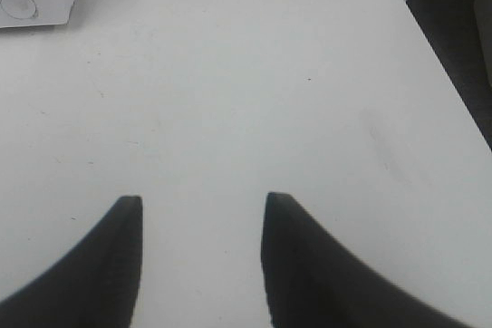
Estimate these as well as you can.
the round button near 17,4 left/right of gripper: left
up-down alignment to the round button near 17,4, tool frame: up by 0.4 cm
